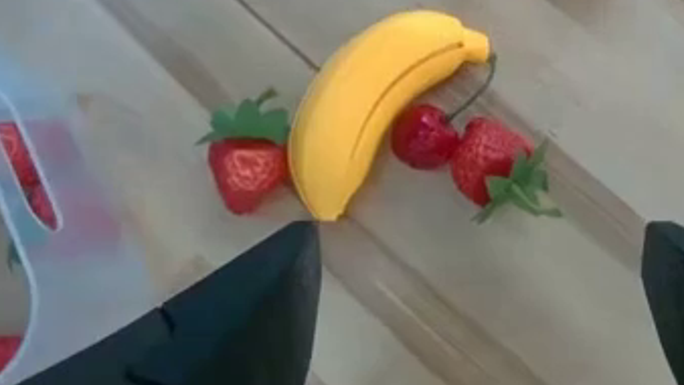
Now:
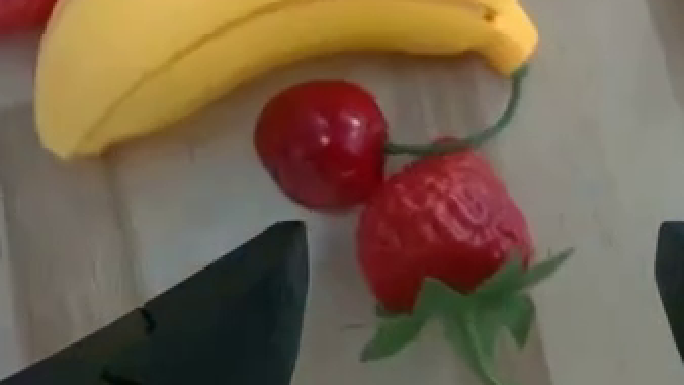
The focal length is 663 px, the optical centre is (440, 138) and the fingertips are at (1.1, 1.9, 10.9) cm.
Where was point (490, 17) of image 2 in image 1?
[461, 44]
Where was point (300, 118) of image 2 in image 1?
[406, 134]
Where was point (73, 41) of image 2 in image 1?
[313, 169]
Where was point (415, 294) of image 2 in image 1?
[487, 190]
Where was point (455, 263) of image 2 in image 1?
[496, 168]
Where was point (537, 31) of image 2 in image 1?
[485, 35]
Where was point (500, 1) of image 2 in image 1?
[461, 34]
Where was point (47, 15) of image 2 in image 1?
[287, 170]
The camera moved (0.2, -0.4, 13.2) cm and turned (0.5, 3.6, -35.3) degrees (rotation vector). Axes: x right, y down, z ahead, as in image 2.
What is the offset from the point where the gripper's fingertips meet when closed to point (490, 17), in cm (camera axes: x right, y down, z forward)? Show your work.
Same point in image 1: (461, 44)
Lens distortion: small
Corrected for the turn = (461, 44) rotated by (-0.5, -3.6, 35.3) degrees = (470, 67)
Shift in y = 67 - 17 = 50 px
Pixels from centre = 67 - 138 = -71 px
Depth = (focal length * move down - pixels from centre * move ahead) / shift = (663 * (-0.4) - (-71) * 13.2) / 50 = (-265.2 - (-937.2)) / 50 = 672 / 50 = 13.4 cm
Right of the camera = (x - centre x) * depth / focal length = (490 - 440) * 13.4 / 663 = 1.0 cm
Down from the camera = (y - centre y) * depth / focal length = (17 - 138) * 13.4 / 663 = -2.4 cm
Offset = (right, down, depth) - fingertips = (1.0, -2.4, 13.4) - (1.1, 1.9, 10.9) = (-0.1, -4.3, 2.5) cm
Between the fingers? no
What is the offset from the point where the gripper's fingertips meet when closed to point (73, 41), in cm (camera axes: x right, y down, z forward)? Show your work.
Same point in image 1: (313, 169)
Lens distortion: small
Corrected for the turn = (313, 169) rotated by (-0.5, -3.6, 35.3) degrees = (276, 82)
Shift in x = 276 - 73 = 203 px
Pixels from centre = 276 - 440 = -164 px
Depth = (focal length * move right - pixels from centre * move ahead) / shift = (663 * 0.2 - (-164) * 13.2) / 203 = (132.6 - (-2164.8)) / 203 = 2297.4 / 203 = 11.3 cm
Right of the camera = (x - centre x) * depth / focal length = (73 - 440) * 11.3 / 663 = -6.3 cm
Down from the camera = (y - centre y) * depth / focal length = (41 - 138) * 11.3 / 663 = -1.7 cm
Offset = (right, down, depth) - fingertips = (-6.3, -1.7, 11.3) - (1.1, 1.9, 10.9) = (-7.4, -3.6, 0.4) cm
Between the fingers? no
